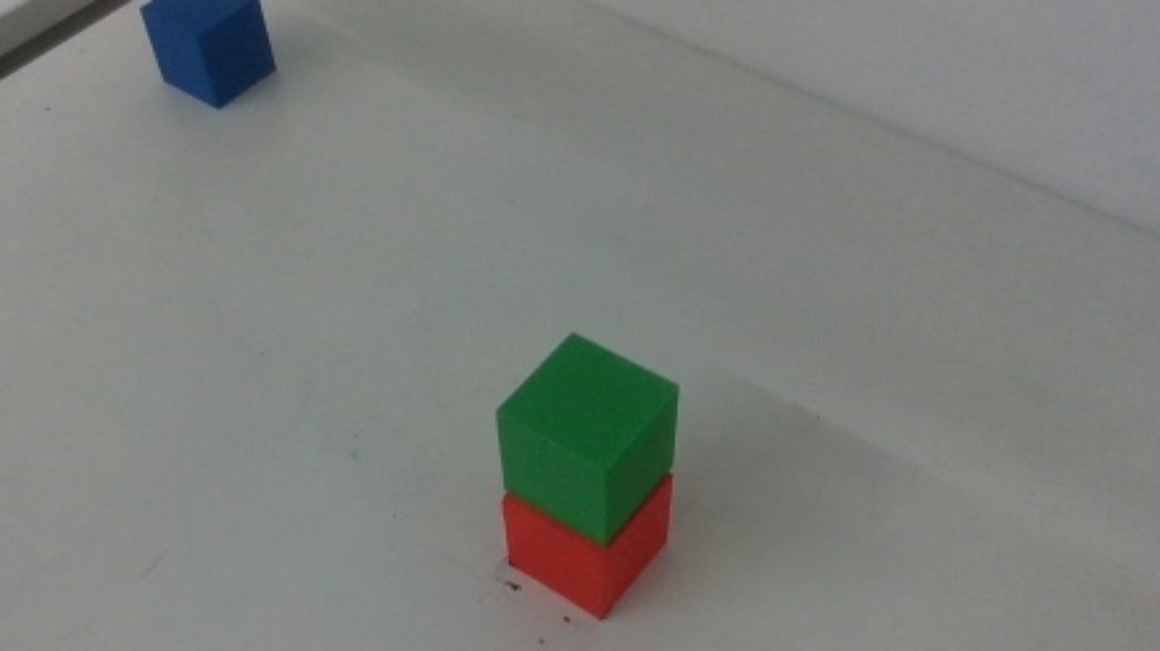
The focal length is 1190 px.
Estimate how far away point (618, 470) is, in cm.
42.5
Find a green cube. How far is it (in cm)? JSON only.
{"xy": [586, 420], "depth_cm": 42.7}
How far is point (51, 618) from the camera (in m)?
0.507
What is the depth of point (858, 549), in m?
0.516
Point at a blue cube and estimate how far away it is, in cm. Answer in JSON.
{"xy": [206, 27], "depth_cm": 67.3}
